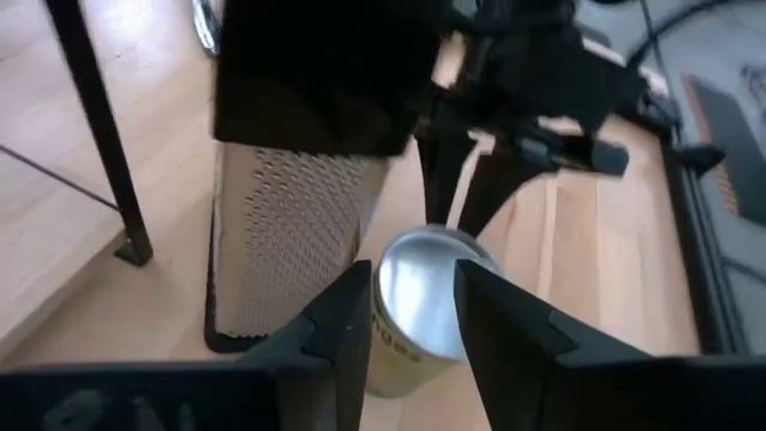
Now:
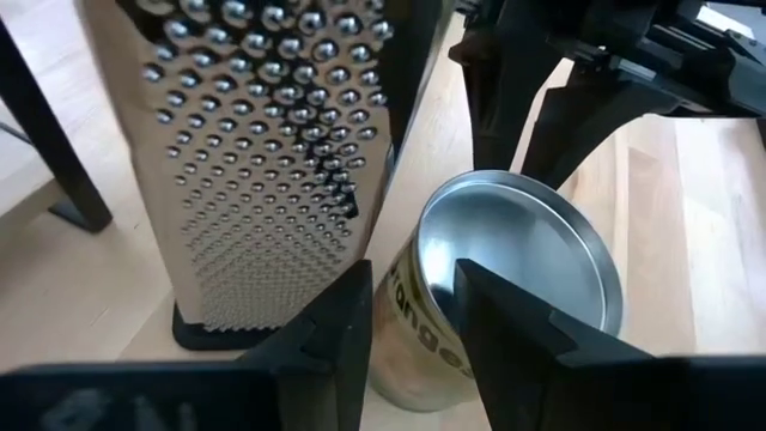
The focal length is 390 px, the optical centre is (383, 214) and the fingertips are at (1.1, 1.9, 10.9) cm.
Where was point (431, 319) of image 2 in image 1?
[388, 325]
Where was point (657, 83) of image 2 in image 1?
[547, 156]
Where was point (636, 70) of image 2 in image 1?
[532, 147]
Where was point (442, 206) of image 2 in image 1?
[397, 249]
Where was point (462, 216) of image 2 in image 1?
[410, 257]
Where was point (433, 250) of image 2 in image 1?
[391, 280]
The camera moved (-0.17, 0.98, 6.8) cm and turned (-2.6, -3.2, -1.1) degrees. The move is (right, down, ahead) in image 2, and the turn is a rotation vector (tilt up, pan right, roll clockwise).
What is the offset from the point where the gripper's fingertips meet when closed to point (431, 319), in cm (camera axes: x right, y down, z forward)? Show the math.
Same point in image 1: (388, 325)
Lens distortion: small
Corrected for the turn = (388, 325) rotated by (2.6, 3.2, 1.1) degrees = (408, 307)
Shift in x = 408 - 431 = -23 px
Pixels from centre = 408 - 383 = 25 px
Depth = (focal length × move right - pixels from centre × move ahead) / shift = (390 × (-0.17) - 25 × 6.8) / (-23) = (-66.3 - 170) / (-23) = -236.3 / (-23) = 10.3 cm
Right of the camera = (x - centre x) × depth / focal length = (431 - 383) × 10.3 / 390 = 1.3 cm
Down from the camera = (y - centre y) × depth / focal length = (319 - 214) × 10.3 / 390 = 2.8 cm
From the fingertips = (right, down, depth) - fingertips = (1.3, 2.8, 10.3) - (1.1, 1.9, 10.9) = (0.2, 0.9, -0.6) cm
Between the fingers? yes
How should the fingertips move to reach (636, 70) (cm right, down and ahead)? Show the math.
Same point in image 1: (532, 147)
Lens distortion: small
Corrected for the turn = (532, 147) rotated by (2.6, 3.2, 1.1) degrees = (560, 130)
Shift in x = 560 - 636 = -76 px
Pixels from centre = 560 - 383 = 177 px
Depth = (focal length × move right - pixels from centre × move ahead) / shift = (390 × (-0.17) - 177 × 6.8) / (-76) = (-66.3 - 1203.6) / (-76) = -1269.9 / (-76) = 16.7 cm
Right of the camera ≈ 11.0 cm
Down from the camera ≈ -6.3 cm
From the fingertips = (right, down, depth) - fingertips = (11.0, -6.3, 16.7) - (1.1, 1.9, 10.9) = (9.9, -8.2, 5.8) cm
Between the fingers? no
